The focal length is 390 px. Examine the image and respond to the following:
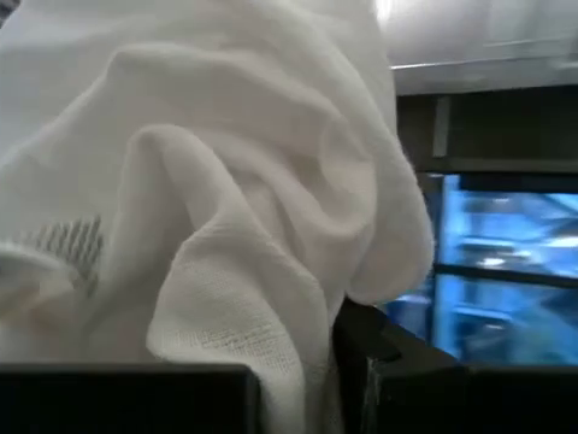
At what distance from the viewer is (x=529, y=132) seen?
287.8cm

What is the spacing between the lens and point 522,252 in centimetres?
280.2

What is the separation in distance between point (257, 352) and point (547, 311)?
3192mm

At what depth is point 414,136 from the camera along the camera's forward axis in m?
3.078

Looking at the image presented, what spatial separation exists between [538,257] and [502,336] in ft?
1.941

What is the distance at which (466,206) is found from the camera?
2940 millimetres

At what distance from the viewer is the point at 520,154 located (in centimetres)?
286.2

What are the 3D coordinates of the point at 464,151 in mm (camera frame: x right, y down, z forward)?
(1272, -480, 2966)

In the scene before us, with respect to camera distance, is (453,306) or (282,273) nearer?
(282,273)

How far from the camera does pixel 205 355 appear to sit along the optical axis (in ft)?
0.202

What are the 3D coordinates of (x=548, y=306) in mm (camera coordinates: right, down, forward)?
(1705, 594, 2704)

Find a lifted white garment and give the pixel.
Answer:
(192, 217)

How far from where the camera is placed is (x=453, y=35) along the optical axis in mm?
2526

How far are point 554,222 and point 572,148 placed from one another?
509 millimetres

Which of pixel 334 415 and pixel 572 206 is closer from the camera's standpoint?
pixel 334 415

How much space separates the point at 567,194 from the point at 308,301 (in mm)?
3307

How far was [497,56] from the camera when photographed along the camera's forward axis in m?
2.633
